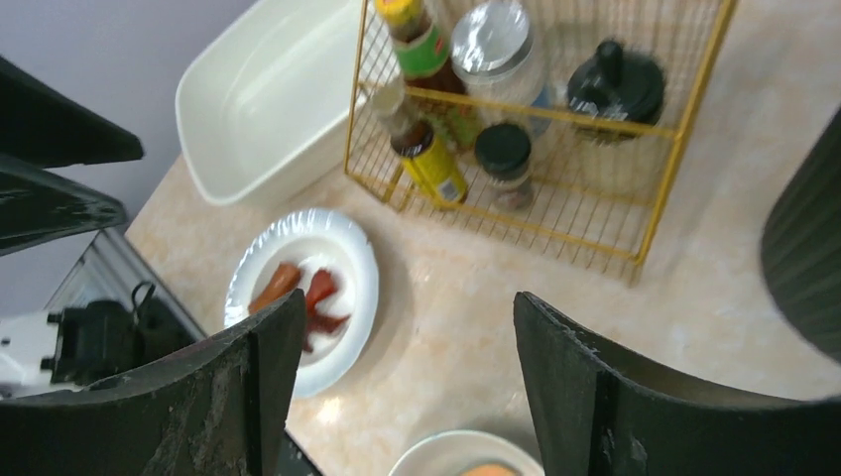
Relative to the black-lidded jar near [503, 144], which way, left or right in the camera view, is the gripper's sideways misalignment? left
To push the black-lidded jar away from the gripper, which side of it should your hand go on, left or right, as seen from the camera? left
